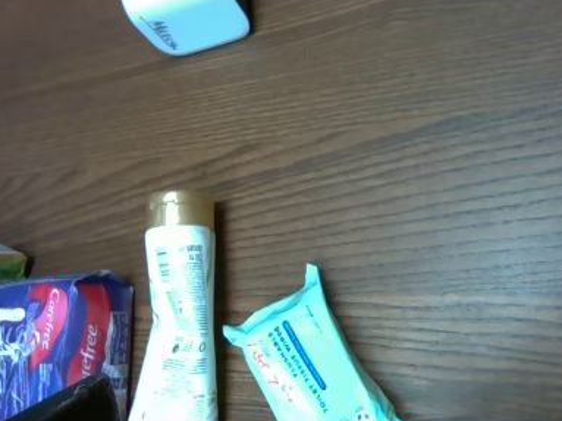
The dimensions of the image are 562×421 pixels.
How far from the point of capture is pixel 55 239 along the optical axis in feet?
1.491

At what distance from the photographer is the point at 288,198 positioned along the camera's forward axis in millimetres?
356

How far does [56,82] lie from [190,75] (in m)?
0.161

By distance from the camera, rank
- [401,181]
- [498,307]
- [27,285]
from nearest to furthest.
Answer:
[498,307] < [401,181] < [27,285]

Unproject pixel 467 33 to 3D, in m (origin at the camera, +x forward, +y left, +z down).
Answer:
(0.320, -0.130, -0.124)

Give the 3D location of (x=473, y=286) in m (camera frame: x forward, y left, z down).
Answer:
(0.282, -0.120, 0.047)

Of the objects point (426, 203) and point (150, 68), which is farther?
point (150, 68)

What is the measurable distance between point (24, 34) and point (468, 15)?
0.458m

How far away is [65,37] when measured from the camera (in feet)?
1.681

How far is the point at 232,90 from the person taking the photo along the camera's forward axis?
0.402m

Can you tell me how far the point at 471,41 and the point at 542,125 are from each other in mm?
79

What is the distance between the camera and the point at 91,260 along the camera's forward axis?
42.9 centimetres

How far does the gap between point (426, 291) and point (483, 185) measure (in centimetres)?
7.7

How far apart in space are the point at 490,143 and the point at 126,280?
30.1 cm

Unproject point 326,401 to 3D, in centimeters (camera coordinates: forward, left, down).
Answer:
(28.4, -2.8, 11.6)

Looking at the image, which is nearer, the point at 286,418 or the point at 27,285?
the point at 286,418

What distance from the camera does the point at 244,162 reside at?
1.249 ft

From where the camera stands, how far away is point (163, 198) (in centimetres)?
35.0

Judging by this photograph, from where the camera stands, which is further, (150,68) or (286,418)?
(150,68)

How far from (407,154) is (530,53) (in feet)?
0.341

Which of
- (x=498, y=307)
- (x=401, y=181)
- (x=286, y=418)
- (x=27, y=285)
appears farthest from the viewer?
(x=27, y=285)

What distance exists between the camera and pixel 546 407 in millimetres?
249

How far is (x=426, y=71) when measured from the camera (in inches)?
12.91
